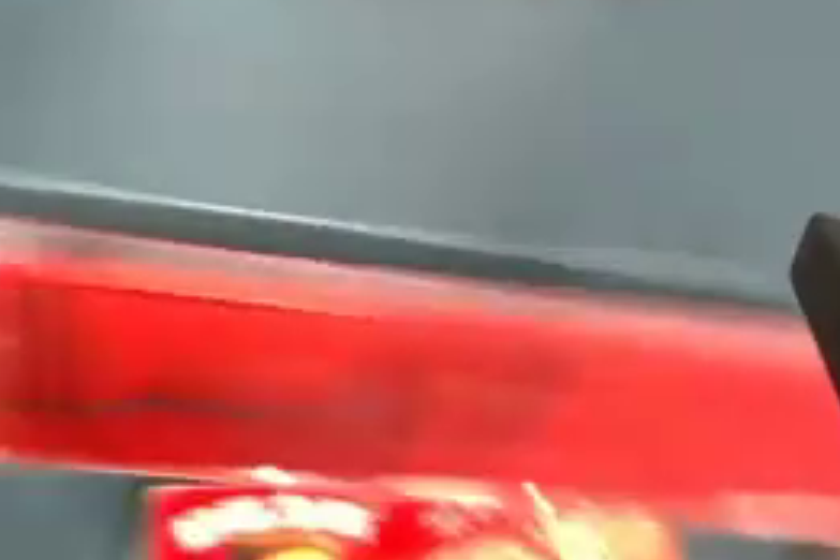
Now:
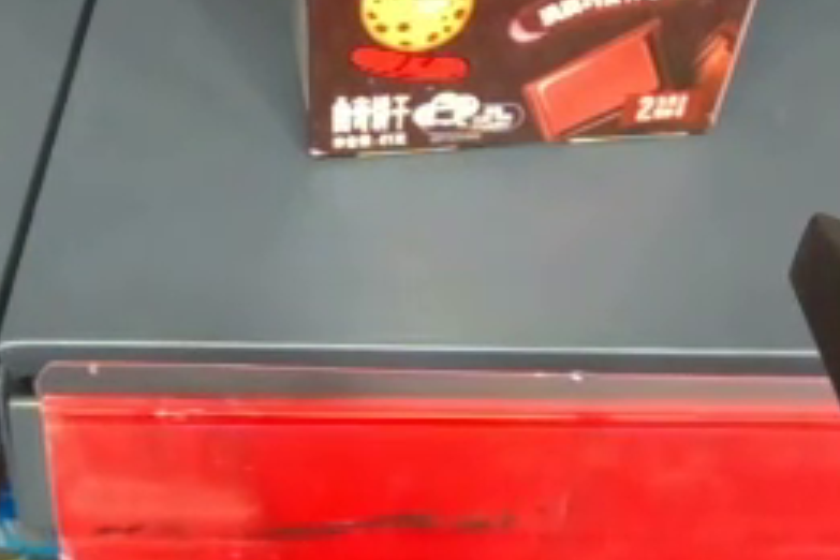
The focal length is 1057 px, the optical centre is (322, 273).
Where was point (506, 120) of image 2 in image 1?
out of view
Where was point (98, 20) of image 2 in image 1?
out of view
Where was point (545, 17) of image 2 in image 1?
out of view
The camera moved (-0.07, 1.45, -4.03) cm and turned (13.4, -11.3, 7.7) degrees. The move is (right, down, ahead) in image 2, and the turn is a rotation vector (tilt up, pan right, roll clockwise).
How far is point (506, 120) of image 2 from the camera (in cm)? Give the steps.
Same point in image 1: out of view, so can't triangulate
Estimated depth ≈ 23.1 cm
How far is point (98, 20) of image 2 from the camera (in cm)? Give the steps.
Same point in image 1: out of view, so can't triangulate
Estimated depth ≈ 27.1 cm
